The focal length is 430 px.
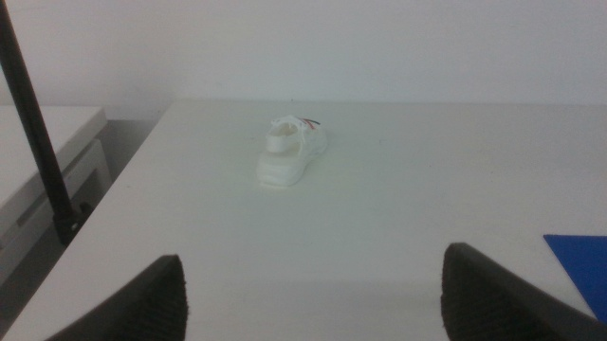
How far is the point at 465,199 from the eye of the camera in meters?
0.427

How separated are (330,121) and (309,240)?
0.262 meters

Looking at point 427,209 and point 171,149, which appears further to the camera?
point 171,149

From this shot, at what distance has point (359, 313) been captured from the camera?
11.94 inches

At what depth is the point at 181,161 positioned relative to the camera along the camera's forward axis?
49.3cm

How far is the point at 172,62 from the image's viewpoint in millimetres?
620

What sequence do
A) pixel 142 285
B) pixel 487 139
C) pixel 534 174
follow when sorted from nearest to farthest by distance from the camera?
pixel 142 285 → pixel 534 174 → pixel 487 139

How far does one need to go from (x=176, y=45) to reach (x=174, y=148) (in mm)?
173

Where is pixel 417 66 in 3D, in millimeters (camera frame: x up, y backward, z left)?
(147, -610, -162)

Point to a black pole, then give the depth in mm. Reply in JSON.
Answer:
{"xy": [38, 134], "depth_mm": 434}

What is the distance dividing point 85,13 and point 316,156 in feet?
1.253

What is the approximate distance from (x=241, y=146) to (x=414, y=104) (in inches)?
11.21

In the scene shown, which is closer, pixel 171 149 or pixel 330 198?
pixel 330 198

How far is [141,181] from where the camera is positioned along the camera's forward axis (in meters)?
0.456

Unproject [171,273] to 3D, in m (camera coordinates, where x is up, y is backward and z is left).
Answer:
(-0.025, -0.106, 0.032)

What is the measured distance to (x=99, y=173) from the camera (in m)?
0.606

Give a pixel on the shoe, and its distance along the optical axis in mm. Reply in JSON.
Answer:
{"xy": [292, 153], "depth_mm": 472}

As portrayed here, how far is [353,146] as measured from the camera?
20.84 inches

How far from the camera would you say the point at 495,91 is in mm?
626
